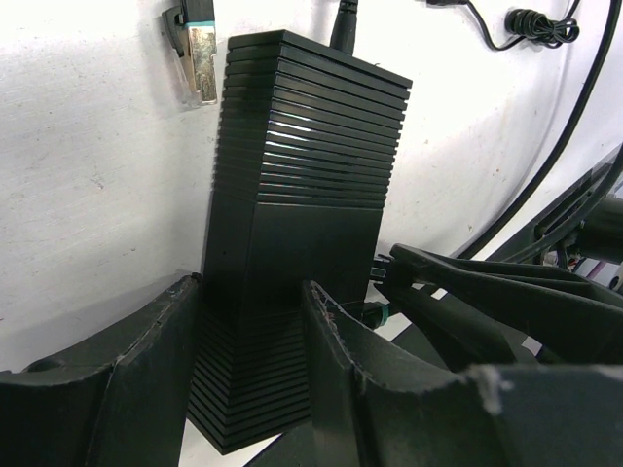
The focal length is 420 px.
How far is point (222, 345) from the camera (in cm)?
14.3
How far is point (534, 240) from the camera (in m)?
0.37
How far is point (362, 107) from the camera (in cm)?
14.6
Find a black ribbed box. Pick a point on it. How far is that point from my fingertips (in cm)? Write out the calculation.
Where the fingertips would meet: pixel (249, 286), depth ≈ 14.9 cm
Black ribbed box: pixel (313, 104), depth ≈ 13.4 cm
Forward = object depth - fingertip depth = 13.4 - 14.9 = -1.5 cm
Right of the fingertips ≈ 2.1 cm
Down from the fingertips ≈ -6.0 cm
Distance = √(forward² + right² + down²) = √((-1.5)² + 2.1² + (-6.0)²) = 6.5 cm
